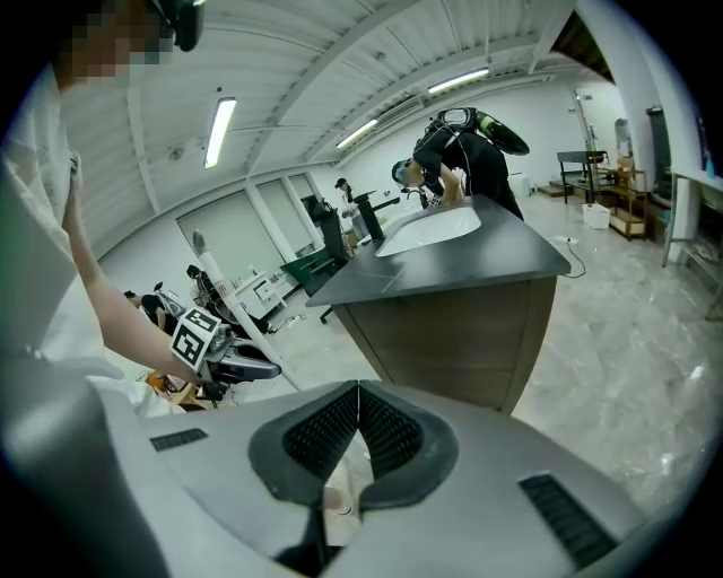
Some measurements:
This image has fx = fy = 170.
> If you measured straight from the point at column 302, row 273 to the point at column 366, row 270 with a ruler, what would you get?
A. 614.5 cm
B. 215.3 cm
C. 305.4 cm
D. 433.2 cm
C
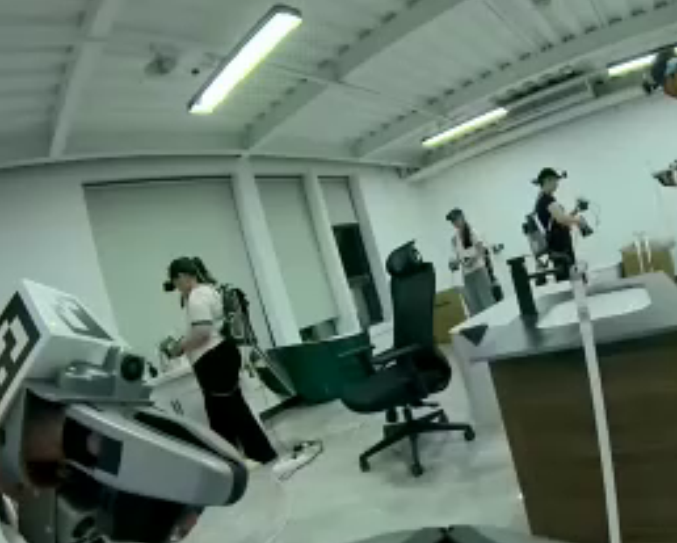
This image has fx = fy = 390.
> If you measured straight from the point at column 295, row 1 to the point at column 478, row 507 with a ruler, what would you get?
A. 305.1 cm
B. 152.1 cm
A
